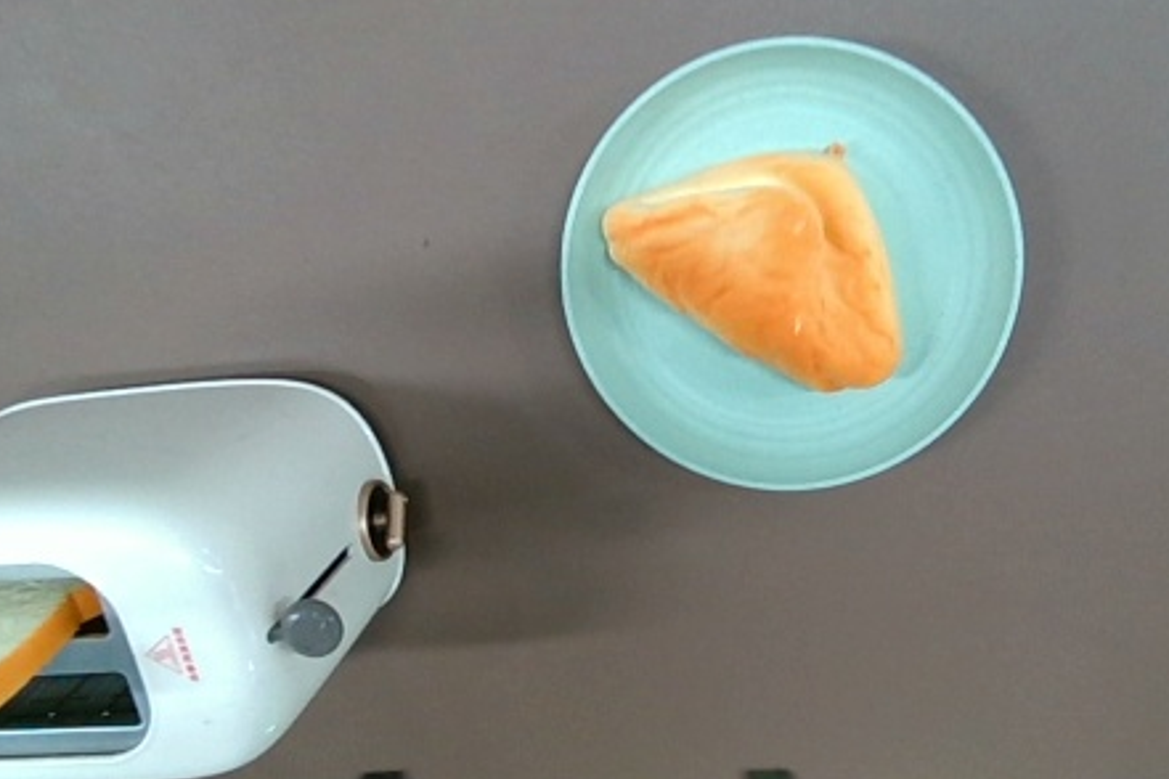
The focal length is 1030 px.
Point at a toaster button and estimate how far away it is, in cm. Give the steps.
Position in the image: (311, 626)
Opposite edges: (282, 615), (340, 641)
Span in the image = √((340 − 282)² + (641 − 615)²) = 64 px
Real span ≈ 2.4 cm
Depth = focal length × real span ÷ span in the image = 1030 × 2.4 ÷ 64 = 38.6 cm
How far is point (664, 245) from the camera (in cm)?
43.3
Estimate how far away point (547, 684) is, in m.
0.568
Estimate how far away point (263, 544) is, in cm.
40.3
